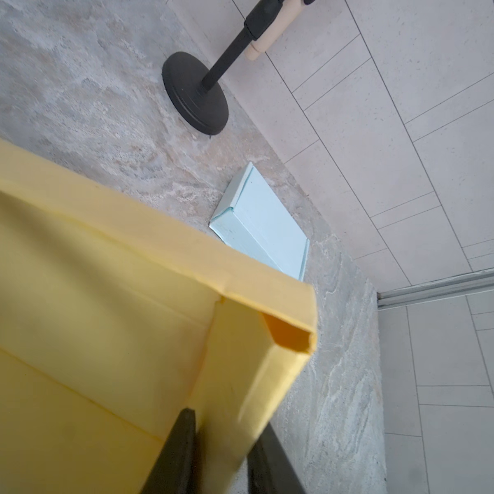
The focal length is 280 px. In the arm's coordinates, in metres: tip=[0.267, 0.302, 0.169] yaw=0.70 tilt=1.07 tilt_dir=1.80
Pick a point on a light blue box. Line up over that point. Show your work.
Light blue box: pixel (253, 223)
Going straight down, the gripper lands at: (212, 424)
Offset right in the picture ≈ 0.166 m
Offset up in the picture ≈ 0.202 m
Picture right, in the arm's axes = (cos(yaw), sin(yaw)) = (cos(0.70), sin(0.70)) = (0.765, 0.644)
Picture up, in the arm's axes = (-sin(yaw), cos(yaw)) = (-0.644, 0.765)
Move = offset right × picture right + offset up × picture up = 0.166 × (0.765, 0.644) + 0.202 × (-0.644, 0.765) = (-0.003, 0.261) m
Target = tip + move = (0.267, 0.302) + (-0.003, 0.261) = (0.264, 0.563) m
Length of the move = √((-0.003)² + 0.261²) = 0.261 m
Already lined up (within 0.02 m)? 0.261 ≥ 0.02, so no
